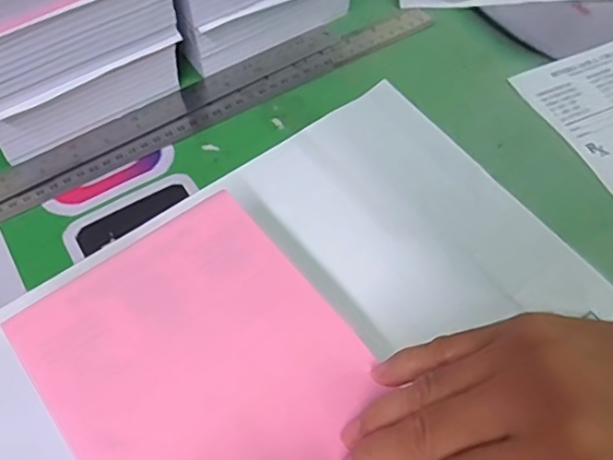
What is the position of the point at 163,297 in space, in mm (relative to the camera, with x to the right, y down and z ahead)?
(-72, 34, 285)

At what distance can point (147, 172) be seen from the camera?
39.6 cm

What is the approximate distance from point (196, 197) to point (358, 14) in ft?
0.716

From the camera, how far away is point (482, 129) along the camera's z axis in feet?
1.407

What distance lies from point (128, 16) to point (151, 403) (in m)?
0.244

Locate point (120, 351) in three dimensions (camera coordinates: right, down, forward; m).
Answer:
(-0.089, 0.058, 0.267)

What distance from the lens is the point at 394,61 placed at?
457 mm

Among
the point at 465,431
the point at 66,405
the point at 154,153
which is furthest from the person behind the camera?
the point at 154,153

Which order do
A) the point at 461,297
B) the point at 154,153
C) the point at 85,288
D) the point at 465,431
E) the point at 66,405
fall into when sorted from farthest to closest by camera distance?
the point at 154,153
the point at 461,297
the point at 85,288
the point at 66,405
the point at 465,431

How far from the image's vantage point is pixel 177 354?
27.0 centimetres

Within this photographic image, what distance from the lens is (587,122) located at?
43.7 cm

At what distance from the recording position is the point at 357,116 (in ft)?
1.396

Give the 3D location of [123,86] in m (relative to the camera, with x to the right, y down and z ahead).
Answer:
(-0.131, -0.103, 0.408)

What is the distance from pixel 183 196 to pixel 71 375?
16.0 cm

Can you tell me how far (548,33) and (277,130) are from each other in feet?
0.808

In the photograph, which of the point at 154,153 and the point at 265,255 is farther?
the point at 154,153

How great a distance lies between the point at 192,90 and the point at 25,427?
266mm

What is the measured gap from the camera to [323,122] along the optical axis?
0.421 meters

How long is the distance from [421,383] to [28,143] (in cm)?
31.0

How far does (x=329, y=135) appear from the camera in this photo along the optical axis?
41.4cm

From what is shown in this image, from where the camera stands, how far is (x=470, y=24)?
486mm

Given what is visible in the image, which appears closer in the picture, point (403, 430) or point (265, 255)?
point (403, 430)

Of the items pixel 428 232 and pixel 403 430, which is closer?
pixel 403 430
